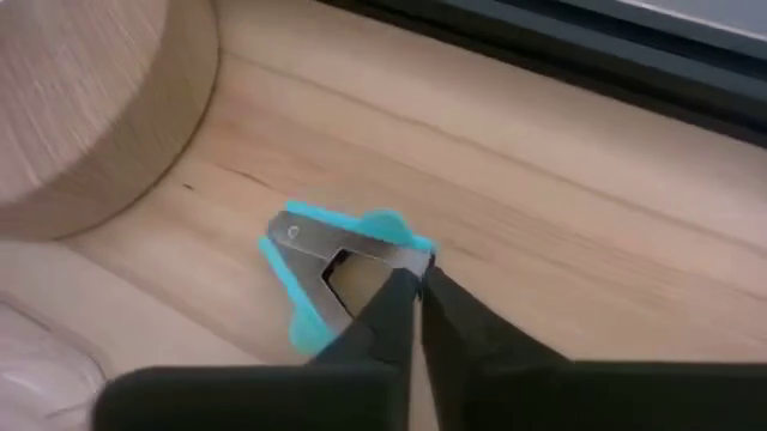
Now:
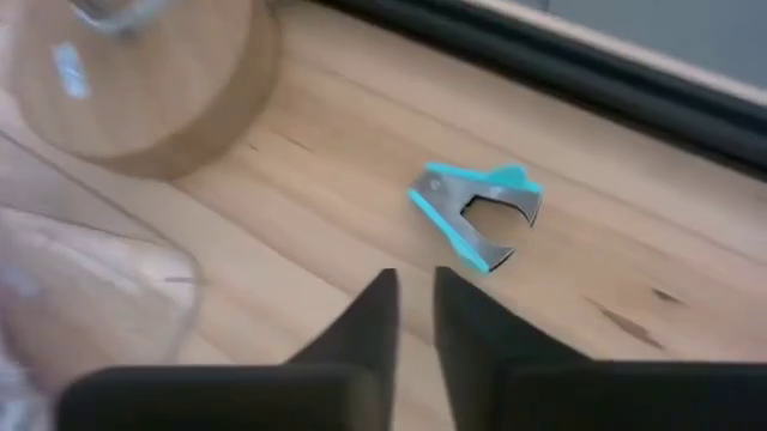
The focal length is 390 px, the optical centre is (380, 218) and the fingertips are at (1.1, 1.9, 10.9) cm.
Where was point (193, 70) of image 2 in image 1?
[82, 87]
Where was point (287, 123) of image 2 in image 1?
[232, 150]
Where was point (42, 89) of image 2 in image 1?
out of view
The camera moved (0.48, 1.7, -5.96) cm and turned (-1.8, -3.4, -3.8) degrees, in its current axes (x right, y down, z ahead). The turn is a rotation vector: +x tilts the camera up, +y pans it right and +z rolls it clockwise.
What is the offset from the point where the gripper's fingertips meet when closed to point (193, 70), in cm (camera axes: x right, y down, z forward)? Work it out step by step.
Match in image 1: (82, 87)
Lens distortion: small
With the camera's turn undone = (82, 87) rotated by (1.8, 3.4, 3.8) degrees = (123, 61)
Disparity in x = 123 - 193 = -70 px
Pixels from centre = 123 - 380 = -257 px
Depth = (focal length · move right - pixels from centre · move ahead) / disparity = (390 · 0.48 - (-257) · (-5.96)) / (-70) = (187.2 - 1531.72) / (-70) = -1344.52 / (-70) = 19.2 cm
Right of the camera ≈ -9.2 cm
Down from the camera ≈ -7.4 cm
From the fingertips = (right, down, depth) - fingertips = (-9.2, -7.4, 19.2) - (1.1, 1.9, 10.9) = (-10.3, -9.3, 8.3) cm
Would the fingertips close on that exact spot? no
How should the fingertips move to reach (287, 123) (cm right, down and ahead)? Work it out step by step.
Match in image 1: (232, 150)
Lens distortion: small
With the camera's turn undone = (232, 150) rotated by (1.8, 3.4, 3.8) degrees = (262, 130)
Disparity in x = 262 - 287 = -25 px
Pixels from centre = 262 - 380 = -118 px
Depth = (focal length · move right - pixels from centre · move ahead) / disparity = (390 · 0.48 - (-118) · (-5.96)) / (-25) = (187.2 - 703.28) / (-25) = -516.08 / (-25) = 20.6 cm
Right of the camera = (x - centre x) · depth / focal length = (287 - 380) · 20.6 / 390 = -4.9 cm
Down from the camera = (y - centre y) · depth / focal length = (123 - 218) · 20.6 / 390 = -5.0 cm
From the fingertips = (right, down, depth) - fingertips = (-4.9, -5.0, 20.6) - (1.1, 1.9, 10.9) = (-6.0, -6.9, 9.7) cm
Would the fingertips close on that exact spot? no
